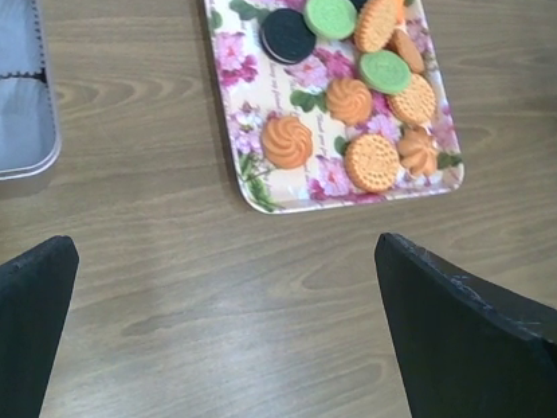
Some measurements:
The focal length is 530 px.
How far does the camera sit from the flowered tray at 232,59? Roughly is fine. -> 403 millimetres.
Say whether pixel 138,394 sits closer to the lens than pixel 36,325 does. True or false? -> False.
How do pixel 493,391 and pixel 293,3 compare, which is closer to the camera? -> Pixel 493,391.
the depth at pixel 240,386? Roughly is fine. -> 364 millimetres.
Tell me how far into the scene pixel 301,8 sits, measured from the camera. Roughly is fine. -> 441 millimetres.
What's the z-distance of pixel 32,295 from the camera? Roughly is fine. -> 116 millimetres.
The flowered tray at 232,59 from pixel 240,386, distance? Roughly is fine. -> 241 millimetres.
